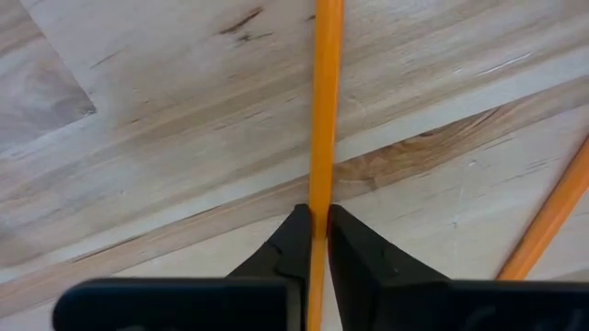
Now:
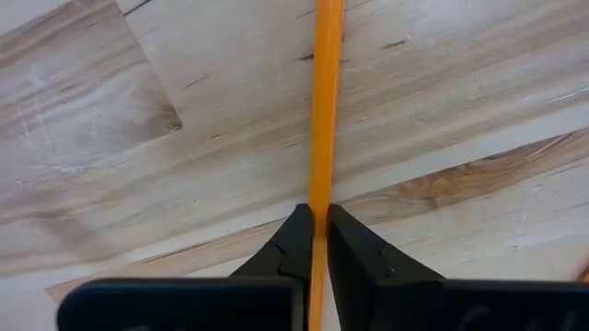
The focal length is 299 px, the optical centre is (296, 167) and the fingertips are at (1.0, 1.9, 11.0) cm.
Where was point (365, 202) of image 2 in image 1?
[305, 185]
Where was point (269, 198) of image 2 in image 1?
[202, 184]
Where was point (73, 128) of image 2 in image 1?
out of view
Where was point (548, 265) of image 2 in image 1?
[487, 240]
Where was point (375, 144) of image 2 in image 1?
[307, 124]
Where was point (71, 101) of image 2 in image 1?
out of view
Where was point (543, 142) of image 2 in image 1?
[475, 117]
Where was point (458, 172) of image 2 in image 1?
[394, 150]
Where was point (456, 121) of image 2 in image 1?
[388, 98]
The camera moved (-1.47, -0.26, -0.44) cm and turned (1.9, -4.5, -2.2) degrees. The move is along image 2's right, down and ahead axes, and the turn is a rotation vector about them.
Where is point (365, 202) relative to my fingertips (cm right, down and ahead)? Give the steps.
In image 1: (305, 185)
Lens distortion: small
Corrected for the turn = (305, 185) rotated by (-1.9, 4.5, 2.2) degrees = (328, 196)
Parallax in x = 328 − 365 = -37 px
Pixels from centre = 328 − 296 = 32 px
Depth = (focal length × move right − pixels from centre × move ahead) / parallax = (299 × (-1.47) − 32 × (-0.44)) / (-37) = (-439.53 − (-14.08)) / (-37) = -425.45 / (-37) = 11.5 cm
Right of the camera = (x − centre x) × depth / focal length = (365 − 296) × 11.5 / 299 = 2.7 cm
Down from the camera = (y − centre y) × depth / focal length = (202 − 167) × 11.5 / 299 = 1.3 cm
From the fingertips = (right, down, depth) − fingertips = (2.7, 1.3, 11.5) − (1.0, 1.9, 11.0) = (1.7, -0.6, 0.5) cm
Is that point where the fingertips would close? maybe
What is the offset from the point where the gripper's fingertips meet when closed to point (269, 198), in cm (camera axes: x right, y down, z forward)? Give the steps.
In image 1: (202, 184)
Lens distortion: small
Corrected for the turn = (202, 184) rotated by (-1.9, 4.5, 2.2) degrees = (226, 190)
Parallax in x = 226 − 269 = -43 px
Pixels from centre = 226 − 296 = -70 px
Depth = (focal length × move right − pixels from centre × move ahead) / parallax = (299 × (-1.47) − (-70) × (-0.44)) / (-43) = (-439.53 − 30.8) / (-43) = -470.33 / (-43) = 10.9 cm
Right of the camera = (x − centre x) × depth / focal length = (269 − 296) × 10.9 / 299 = -1.0 cm
Down from the camera = (y − centre y) × depth / focal length = (198 − 167) × 10.9 / 299 = 1.1 cm
From the fingertips = (right, down, depth) − fingertips = (-1.0, 1.1, 10.9) − (1.0, 1.9, 11.0) = (-2.0, -0.8, -0.1) cm
Is that point where the fingertips would close? maybe
